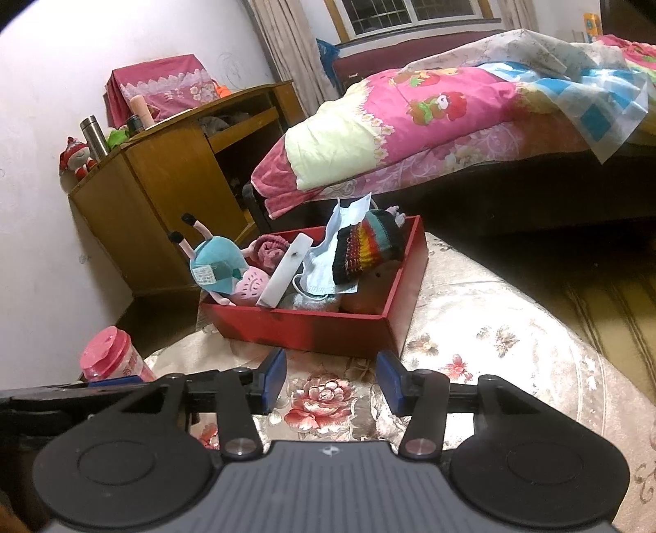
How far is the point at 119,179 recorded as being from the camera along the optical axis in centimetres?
69.9

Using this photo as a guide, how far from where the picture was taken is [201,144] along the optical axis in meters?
0.907

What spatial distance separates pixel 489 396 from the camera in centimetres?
7.3

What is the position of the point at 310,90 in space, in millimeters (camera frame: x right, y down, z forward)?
(-176, -1745, 2338)

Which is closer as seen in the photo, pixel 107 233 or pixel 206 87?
pixel 107 233

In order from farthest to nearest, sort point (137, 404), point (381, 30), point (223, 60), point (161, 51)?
point (381, 30)
point (223, 60)
point (161, 51)
point (137, 404)

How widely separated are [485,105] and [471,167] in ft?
0.398

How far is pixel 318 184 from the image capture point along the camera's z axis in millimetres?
545

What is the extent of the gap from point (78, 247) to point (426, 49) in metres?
2.794

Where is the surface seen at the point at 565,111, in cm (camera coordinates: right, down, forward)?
(40.5, -29.9, 34.3)

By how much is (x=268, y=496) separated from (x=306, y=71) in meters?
2.928

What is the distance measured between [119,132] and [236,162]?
0.792 meters

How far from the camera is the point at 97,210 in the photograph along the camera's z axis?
0.811 metres

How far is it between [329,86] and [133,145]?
2.257 m

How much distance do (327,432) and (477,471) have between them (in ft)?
0.839

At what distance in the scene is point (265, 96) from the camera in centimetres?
133.8

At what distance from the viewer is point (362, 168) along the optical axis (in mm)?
505

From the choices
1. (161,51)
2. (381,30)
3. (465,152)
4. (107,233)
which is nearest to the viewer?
(465,152)

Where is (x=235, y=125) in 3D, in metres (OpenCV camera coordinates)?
(-0.382, -0.644, 1.072)

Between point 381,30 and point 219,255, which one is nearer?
point 219,255

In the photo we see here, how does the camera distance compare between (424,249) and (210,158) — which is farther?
(210,158)

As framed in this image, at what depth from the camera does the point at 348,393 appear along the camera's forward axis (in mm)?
303

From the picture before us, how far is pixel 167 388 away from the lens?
0.253ft
